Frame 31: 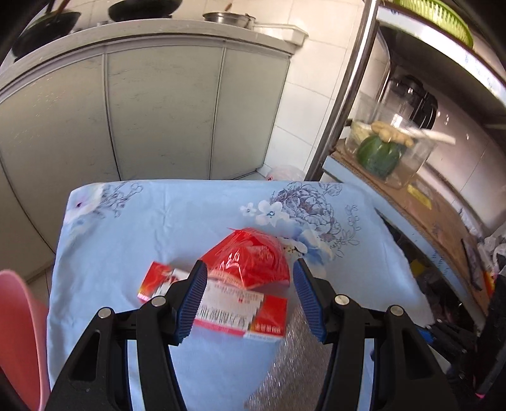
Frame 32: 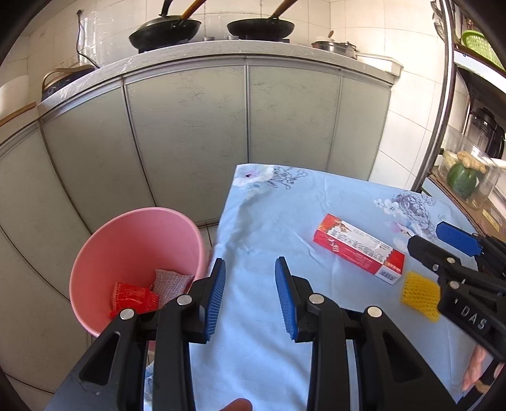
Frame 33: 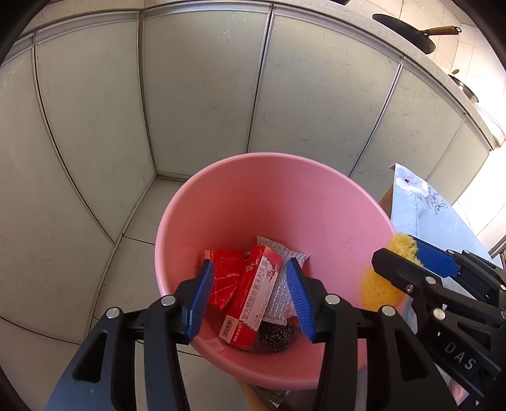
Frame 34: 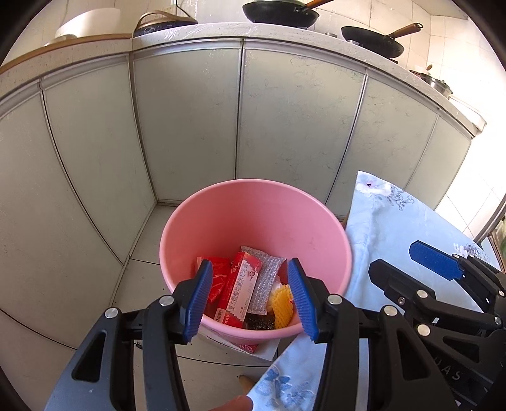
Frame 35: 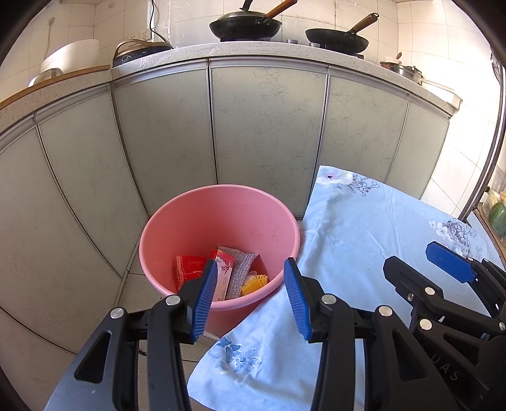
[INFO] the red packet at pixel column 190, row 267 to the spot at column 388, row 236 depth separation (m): 0.062
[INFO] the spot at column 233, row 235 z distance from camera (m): 0.399
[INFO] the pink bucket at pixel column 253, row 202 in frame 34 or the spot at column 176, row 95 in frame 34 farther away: spot at column 176, row 95 in frame 34
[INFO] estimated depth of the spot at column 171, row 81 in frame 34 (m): 0.487
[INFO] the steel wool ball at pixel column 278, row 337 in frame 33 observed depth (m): 0.239
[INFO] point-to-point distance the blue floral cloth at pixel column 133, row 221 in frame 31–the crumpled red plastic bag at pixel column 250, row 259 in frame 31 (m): 0.164
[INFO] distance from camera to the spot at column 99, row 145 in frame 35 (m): 0.486
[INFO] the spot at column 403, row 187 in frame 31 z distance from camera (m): 0.367
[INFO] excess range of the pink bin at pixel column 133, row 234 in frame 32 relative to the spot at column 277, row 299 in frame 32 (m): 0.105
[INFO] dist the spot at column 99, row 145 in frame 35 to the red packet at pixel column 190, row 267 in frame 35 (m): 0.553
